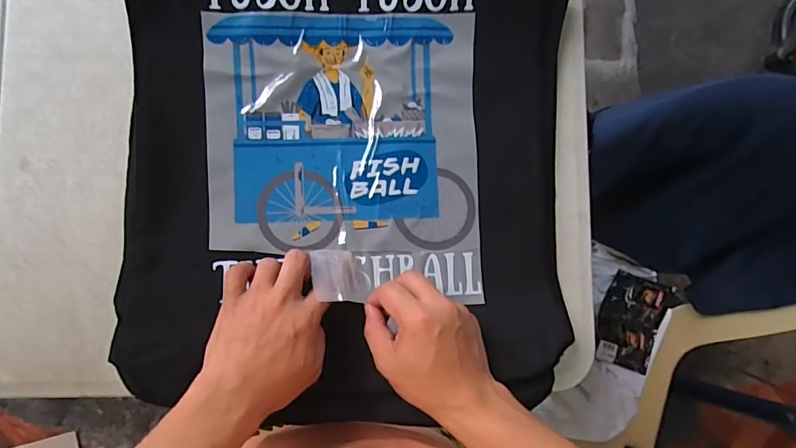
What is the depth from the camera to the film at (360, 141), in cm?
44.1
